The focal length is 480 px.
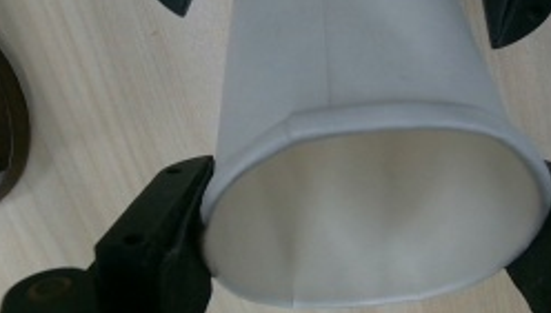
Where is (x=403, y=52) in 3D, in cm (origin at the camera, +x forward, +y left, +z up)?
(6.2, -1.7, 1.4)

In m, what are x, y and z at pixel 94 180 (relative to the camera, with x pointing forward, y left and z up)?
(0.234, 0.084, -0.011)

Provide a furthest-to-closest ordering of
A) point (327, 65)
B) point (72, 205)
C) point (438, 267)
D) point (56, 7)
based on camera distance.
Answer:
point (72, 205) > point (56, 7) > point (438, 267) > point (327, 65)

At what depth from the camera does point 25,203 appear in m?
0.247

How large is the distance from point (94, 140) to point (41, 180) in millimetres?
37

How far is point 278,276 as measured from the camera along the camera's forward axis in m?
0.089

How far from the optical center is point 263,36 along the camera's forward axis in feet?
0.235

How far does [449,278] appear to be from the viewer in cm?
8.2

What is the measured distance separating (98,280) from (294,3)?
0.048m

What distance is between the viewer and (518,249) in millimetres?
74

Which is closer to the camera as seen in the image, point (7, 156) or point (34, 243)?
point (7, 156)

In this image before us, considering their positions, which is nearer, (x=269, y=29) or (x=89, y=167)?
(x=269, y=29)

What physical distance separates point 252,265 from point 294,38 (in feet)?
0.134

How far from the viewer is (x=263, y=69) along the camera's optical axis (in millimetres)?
66

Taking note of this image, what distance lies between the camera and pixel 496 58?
178 millimetres

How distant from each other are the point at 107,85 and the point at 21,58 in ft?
0.137

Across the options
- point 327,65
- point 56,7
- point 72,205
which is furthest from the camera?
point 72,205

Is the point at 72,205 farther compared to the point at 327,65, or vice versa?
the point at 72,205

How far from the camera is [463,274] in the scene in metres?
0.080

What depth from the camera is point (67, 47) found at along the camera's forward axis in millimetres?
218

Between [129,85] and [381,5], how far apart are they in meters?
0.167

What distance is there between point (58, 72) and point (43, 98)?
0.051 feet

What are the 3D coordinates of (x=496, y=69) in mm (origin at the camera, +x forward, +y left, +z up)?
(179, -86, 34)
